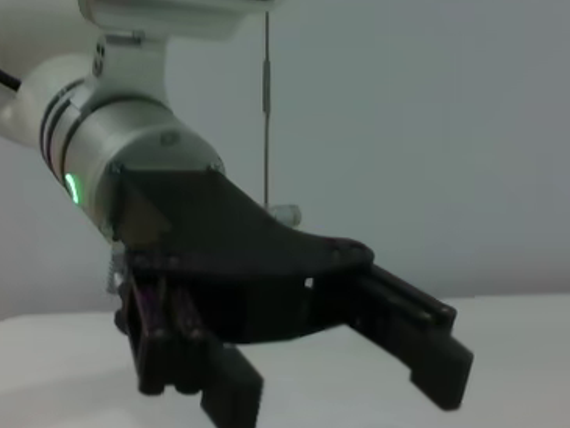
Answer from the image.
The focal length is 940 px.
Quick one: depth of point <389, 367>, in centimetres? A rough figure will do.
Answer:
68 centimetres
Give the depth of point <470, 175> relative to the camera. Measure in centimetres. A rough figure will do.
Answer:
81 centimetres
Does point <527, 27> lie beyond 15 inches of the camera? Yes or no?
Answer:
Yes
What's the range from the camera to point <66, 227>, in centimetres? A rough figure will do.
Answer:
79 centimetres
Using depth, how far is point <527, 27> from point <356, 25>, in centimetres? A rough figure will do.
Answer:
14 centimetres
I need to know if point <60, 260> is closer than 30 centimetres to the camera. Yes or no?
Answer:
No
